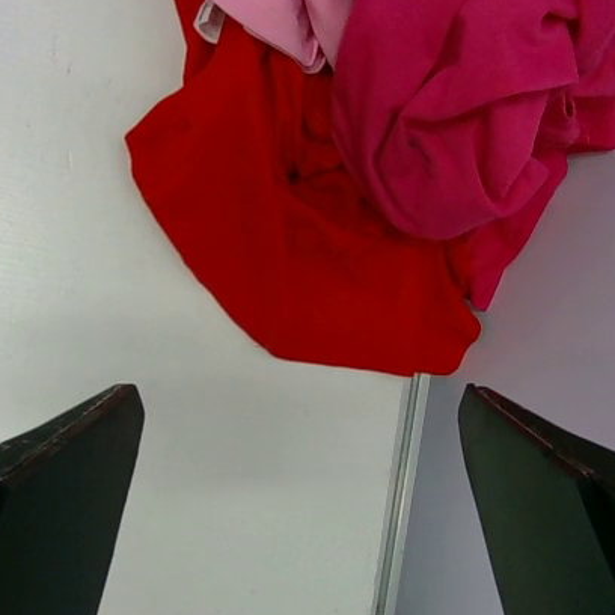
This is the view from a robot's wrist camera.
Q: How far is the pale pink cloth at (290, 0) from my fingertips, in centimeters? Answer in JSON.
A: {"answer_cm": 26.0}
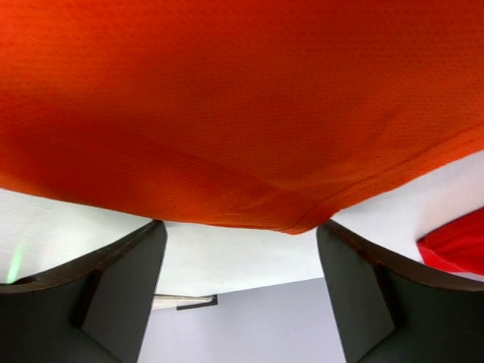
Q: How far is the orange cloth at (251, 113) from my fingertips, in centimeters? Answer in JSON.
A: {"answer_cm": 8.0}
